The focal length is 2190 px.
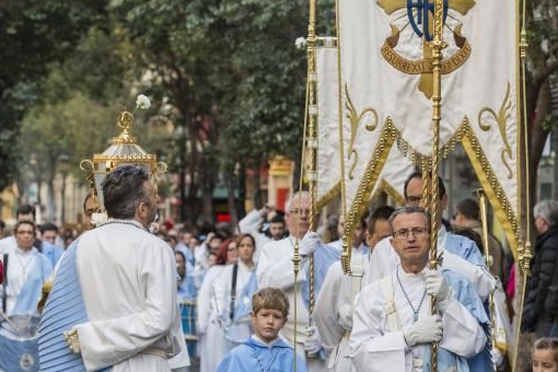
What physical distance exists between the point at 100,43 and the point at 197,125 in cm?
328

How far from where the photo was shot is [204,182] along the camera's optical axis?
58.9 metres

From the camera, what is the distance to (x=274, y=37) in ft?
111

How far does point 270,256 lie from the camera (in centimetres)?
1510

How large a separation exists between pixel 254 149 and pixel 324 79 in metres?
20.4

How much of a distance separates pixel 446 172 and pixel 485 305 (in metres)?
22.7

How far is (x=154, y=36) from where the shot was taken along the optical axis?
3999cm

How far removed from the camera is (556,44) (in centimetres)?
2318

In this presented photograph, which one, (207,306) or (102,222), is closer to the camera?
(102,222)

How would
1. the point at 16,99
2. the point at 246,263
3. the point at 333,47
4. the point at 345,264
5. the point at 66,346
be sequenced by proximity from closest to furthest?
the point at 66,346 → the point at 345,264 → the point at 333,47 → the point at 246,263 → the point at 16,99

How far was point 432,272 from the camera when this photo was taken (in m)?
9.87

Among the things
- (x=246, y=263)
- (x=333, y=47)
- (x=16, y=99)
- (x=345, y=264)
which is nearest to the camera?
(x=345, y=264)

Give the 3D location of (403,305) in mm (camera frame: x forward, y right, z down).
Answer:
(9973, 567, 547)

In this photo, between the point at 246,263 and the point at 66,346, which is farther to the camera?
the point at 246,263

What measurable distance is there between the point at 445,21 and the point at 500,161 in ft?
3.04

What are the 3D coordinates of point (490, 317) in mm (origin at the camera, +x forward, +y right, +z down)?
(12219, 1187, 740)

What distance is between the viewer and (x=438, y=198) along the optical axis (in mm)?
11247

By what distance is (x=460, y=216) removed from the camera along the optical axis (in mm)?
16402

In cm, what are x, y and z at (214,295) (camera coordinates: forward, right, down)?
(2296, -67, 115)

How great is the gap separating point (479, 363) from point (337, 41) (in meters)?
3.49

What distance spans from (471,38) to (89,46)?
42.3 metres

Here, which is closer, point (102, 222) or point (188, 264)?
point (102, 222)

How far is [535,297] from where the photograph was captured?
16.9 m
